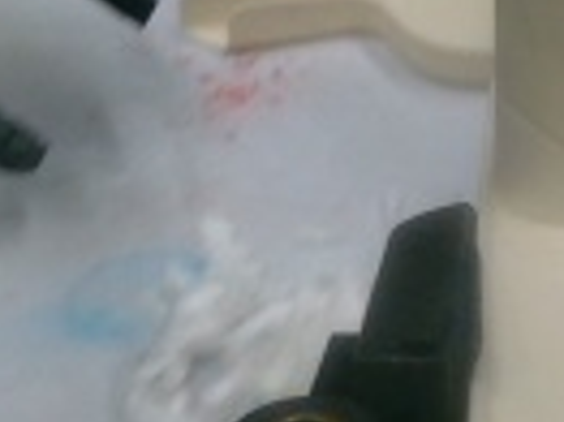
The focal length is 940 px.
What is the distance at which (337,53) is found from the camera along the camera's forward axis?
1.474 feet

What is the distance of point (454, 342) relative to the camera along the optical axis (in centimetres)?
8.0

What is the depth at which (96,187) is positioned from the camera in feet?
1.21

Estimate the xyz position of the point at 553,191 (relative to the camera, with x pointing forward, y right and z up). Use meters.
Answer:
(0.103, 0.031, 0.002)

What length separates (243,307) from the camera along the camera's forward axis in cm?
30.4

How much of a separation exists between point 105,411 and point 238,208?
9.9cm

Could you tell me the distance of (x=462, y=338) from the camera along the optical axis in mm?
83

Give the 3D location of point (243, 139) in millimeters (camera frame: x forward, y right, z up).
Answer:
(390, -13, 28)

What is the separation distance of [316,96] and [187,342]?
159 mm

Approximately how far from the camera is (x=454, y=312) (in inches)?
3.31

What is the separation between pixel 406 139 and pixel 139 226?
111 millimetres

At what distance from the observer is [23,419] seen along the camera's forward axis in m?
0.28

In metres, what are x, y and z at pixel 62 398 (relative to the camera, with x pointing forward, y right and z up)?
(0.284, -0.059, -0.053)

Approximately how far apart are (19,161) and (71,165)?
0.140 ft

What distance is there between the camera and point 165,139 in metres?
0.39

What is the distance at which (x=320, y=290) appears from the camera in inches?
12.26
